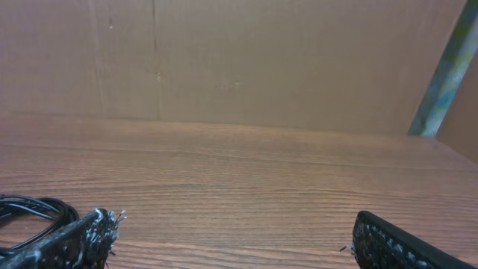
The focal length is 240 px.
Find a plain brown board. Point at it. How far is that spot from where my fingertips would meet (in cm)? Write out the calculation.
Where the fingertips would meet: pixel (236, 222), depth ≈ 9.5 cm
Plain brown board: pixel (319, 64), depth ≈ 57.9 cm
Ahead = object depth − fingertip depth = 57.9 − 9.5 = 48.4 cm
Right of the fingertips ≈ 19.7 cm
Down from the fingertips ≈ -19.9 cm
Distance = √(ahead² + right² + down²) = √(48.4² + 19.7² + (-19.9)²) = 55.9 cm
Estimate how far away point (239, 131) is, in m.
0.606
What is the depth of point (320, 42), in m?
0.558
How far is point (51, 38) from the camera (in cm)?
54.9
